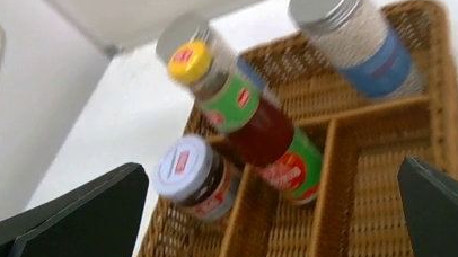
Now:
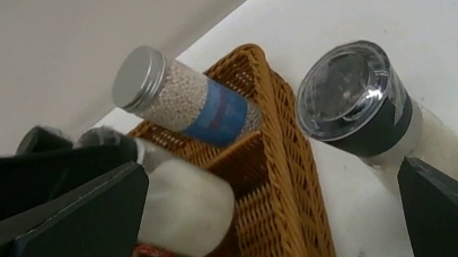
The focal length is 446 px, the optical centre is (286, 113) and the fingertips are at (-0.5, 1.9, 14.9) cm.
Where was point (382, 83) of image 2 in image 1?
out of view
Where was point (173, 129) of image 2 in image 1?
[334, 62]
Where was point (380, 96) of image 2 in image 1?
out of view
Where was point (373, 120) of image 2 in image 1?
out of view
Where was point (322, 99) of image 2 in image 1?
out of view
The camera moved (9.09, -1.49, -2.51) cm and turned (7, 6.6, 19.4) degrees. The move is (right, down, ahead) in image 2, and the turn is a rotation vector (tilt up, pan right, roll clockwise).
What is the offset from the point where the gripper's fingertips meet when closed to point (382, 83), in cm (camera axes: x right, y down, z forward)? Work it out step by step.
Same point in image 1: out of view, so can't triangulate
Estimated depth ≈ 22.7 cm
Right of the camera = (x − centre x) × depth ÷ focal length = (382 − 286) × 22.7 ÷ 446 = 4.9 cm
Down from the camera = (y − centre y) × depth ÷ focal length = (83 − 113) × 22.7 ÷ 446 = -1.5 cm
From the fingertips = (right, down, depth) − fingertips = (4.9, -1.5, 22.7) − (-0.5, 1.9, 14.9) = (5.4, -3.4, 7.8) cm
Would closing now pinch that exact spot? no
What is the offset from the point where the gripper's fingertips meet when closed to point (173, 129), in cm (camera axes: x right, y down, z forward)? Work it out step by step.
Same point in image 1: (334, 62)
Lens distortion: small
Corrected for the turn = (334, 62) rotated by (-7, -6.6, -19.4) degrees = (273, 112)
Parallax in x = 273 − 173 = 100 px
Pixels from centre = 273 − 286 = -13 px
Depth = (focal length × move right − pixels from centre × move ahead) ÷ parallax = (446 × 9.09 − (-13) × (-2.51)) ÷ 100 = (4054.14 − 32.63) ÷ 100 = 4021.51 ÷ 100 = 40.2 cm
Right of the camera = (x − centre x) × depth ÷ focal length = (173 − 286) × 40.2 ÷ 446 = -10.2 cm
Down from the camera = (y − centre y) × depth ÷ focal length = (129 − 113) × 40.2 ÷ 446 = 1.4 cm
From the fingertips = (right, down, depth) − fingertips = (-10.2, 1.4, 40.2) − (-0.5, 1.9, 14.9) = (-9.7, -0.5, 25.3) cm
Would closing now pinch that exact spot? no
